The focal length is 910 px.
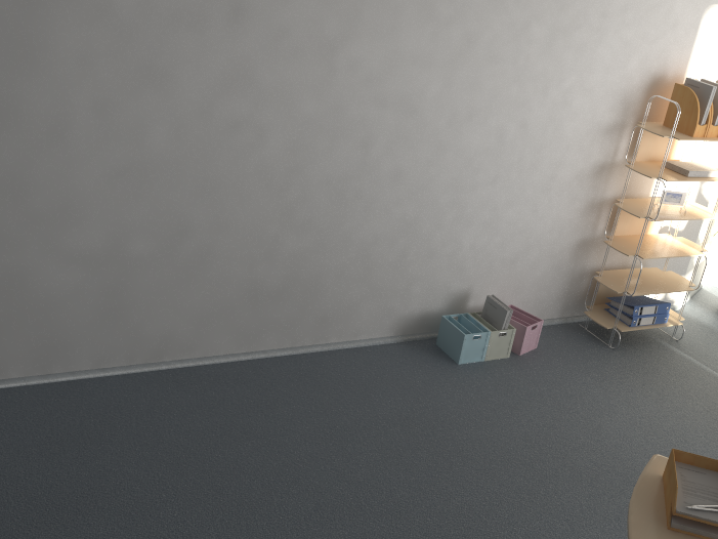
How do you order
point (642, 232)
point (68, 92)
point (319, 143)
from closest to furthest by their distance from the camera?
1. point (68, 92)
2. point (319, 143)
3. point (642, 232)

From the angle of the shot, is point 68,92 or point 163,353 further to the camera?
point 163,353

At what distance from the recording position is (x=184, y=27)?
402 centimetres

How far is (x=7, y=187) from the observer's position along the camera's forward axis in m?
3.96

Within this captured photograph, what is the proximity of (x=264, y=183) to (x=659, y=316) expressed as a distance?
2.80 metres

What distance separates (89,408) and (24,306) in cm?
55

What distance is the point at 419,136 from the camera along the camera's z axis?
482 cm

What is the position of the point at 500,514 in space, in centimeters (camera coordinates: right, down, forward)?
(62, 108, 395)

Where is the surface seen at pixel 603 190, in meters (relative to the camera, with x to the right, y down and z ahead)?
(1.53, -0.50, 5.63)

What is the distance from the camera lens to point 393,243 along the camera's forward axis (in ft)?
16.5

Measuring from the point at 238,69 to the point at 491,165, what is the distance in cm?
162

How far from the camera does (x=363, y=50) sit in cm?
446

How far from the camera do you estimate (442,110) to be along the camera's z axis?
15.8 ft

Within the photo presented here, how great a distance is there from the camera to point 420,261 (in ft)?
17.0

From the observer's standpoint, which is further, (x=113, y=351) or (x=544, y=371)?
(x=544, y=371)

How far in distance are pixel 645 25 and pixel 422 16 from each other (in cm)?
152

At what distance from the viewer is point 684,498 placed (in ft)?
9.33

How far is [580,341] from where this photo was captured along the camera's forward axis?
5706 mm

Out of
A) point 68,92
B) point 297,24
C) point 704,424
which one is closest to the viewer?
point 68,92

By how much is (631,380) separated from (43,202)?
11.1 ft

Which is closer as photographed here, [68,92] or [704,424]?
[68,92]

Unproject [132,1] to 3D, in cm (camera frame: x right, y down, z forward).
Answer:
(-94, -112, 387)

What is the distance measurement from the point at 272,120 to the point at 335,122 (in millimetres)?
336
